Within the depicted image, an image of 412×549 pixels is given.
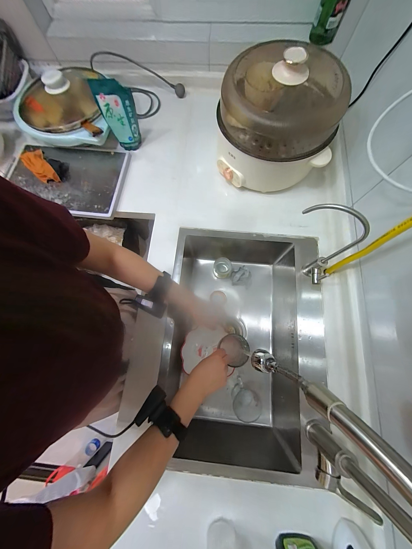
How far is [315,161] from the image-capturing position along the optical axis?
1.751ft

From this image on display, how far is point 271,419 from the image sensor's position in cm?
64.0

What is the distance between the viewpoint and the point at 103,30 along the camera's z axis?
749 mm

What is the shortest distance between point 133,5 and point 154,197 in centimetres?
69.7

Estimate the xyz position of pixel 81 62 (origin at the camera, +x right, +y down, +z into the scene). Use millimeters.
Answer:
(-531, -906, 809)

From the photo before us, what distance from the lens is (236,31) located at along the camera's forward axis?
0.702m

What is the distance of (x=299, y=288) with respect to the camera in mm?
636

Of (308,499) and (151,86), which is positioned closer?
(308,499)

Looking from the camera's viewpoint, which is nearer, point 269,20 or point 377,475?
point 377,475

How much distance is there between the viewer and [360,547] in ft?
1.262

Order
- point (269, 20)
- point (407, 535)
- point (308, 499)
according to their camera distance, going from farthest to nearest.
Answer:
point (269, 20)
point (308, 499)
point (407, 535)

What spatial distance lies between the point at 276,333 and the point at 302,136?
2.115 feet

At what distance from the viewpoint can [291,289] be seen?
78.9 cm

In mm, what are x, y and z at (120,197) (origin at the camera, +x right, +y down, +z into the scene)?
(-297, -269, 661)

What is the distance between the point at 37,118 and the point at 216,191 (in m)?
0.695

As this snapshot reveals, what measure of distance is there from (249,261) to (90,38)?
3.580 ft

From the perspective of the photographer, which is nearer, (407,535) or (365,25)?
(407,535)

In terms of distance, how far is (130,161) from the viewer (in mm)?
708

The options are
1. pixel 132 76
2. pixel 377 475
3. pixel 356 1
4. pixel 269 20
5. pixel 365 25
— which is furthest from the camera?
pixel 132 76

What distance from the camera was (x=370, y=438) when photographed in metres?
0.178

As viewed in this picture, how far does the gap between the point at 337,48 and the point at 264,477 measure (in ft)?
4.319

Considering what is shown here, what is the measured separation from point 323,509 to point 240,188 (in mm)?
892

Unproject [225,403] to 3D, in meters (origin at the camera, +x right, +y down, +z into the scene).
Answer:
(0.065, 0.442, 0.647)
